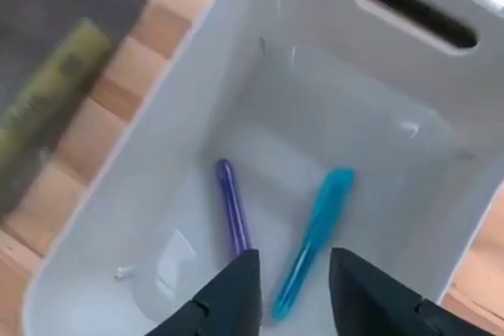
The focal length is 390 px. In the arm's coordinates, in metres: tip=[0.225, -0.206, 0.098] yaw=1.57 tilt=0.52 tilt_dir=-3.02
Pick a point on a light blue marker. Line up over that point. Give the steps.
Light blue marker: at (313, 240)
Going straight down, the gripper lands at: (294, 261)
Error right in the image ≈ 0.011 m
Error up in the image ≈ 0.011 m
Image right, in the arm's axes = (cos(yaw), sin(yaw)) = (cos(1.57), sin(1.57)) = (0.001, 1.000)
Image up, in the arm's axes = (-sin(yaw), cos(yaw)) = (-1.000, 0.001)
Move = error right × image right + error up × image up = 0.011 × (0.001, 1.000) + 0.011 × (-1.000, 0.001) = (-0.011, 0.011) m
New position = tip + move = (0.225, -0.206) + (-0.011, 0.011) = (0.214, -0.195) m
Length of the move = √((-0.011)² + 0.011²) = 0.016 m
Already lined up (within 0.02 m)? 0.016 < 0.02, so yes
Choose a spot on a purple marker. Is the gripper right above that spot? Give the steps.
Purple marker: at (228, 209)
Going straight down, the gripper lands at: (294, 261)
Error right in the image ≈ -0.035 m
Error up in the image ≈ 0.028 m
Image right, in the arm's axes = (cos(yaw), sin(yaw)) = (cos(1.57), sin(1.57)) = (0.001, 1.000)
Image up, in the arm's axes = (-sin(yaw), cos(yaw)) = (-1.000, 0.001)
Move = error right × image right + error up × image up = -0.035 × (0.001, 1.000) + 0.028 × (-1.000, 0.001) = (-0.028, -0.035) m
New position = tip + move = (0.225, -0.206) + (-0.028, -0.035) = (0.197, -0.241) m
Length of the move = √((-0.028)² + (-0.035)²) = 0.045 m
Lined up (within 0.02 m)? 0.045 ≥ 0.02, so no
